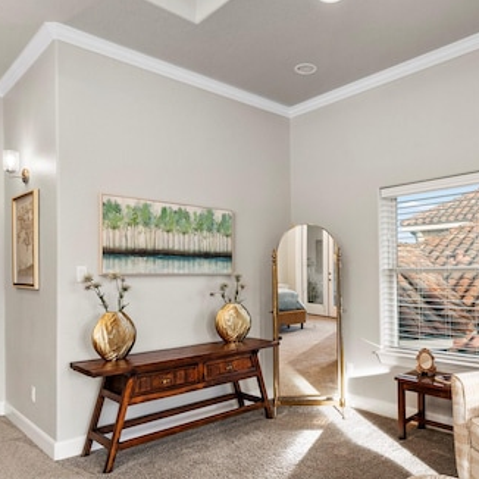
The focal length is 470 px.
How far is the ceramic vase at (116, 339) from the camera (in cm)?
312.5
